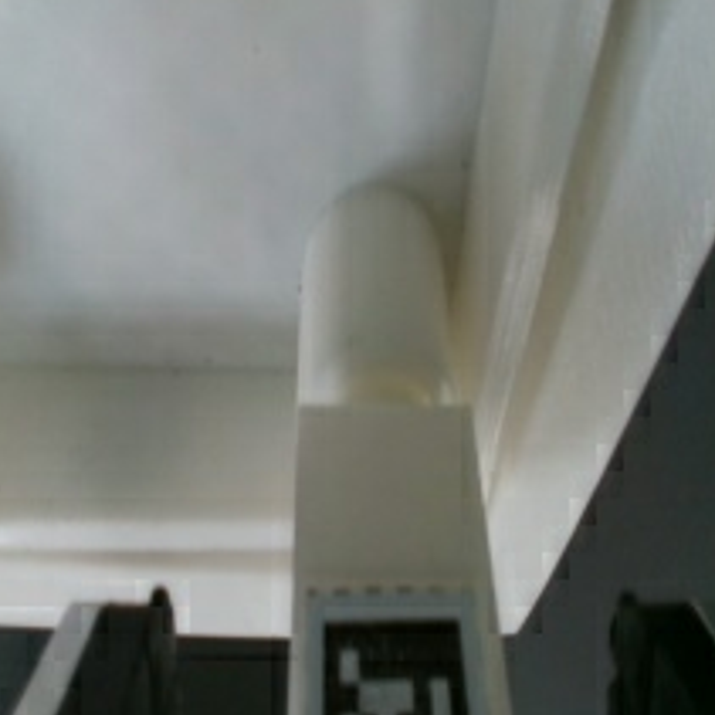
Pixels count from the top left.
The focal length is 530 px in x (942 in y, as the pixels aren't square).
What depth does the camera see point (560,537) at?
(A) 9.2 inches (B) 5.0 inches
(B)
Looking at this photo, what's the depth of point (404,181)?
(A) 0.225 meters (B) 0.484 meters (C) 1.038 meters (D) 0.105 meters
(D)
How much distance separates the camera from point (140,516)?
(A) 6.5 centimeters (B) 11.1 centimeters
(B)
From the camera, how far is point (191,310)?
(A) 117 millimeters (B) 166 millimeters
(A)
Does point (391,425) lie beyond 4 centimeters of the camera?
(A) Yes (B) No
(A)
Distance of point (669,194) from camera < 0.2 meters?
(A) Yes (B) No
(A)
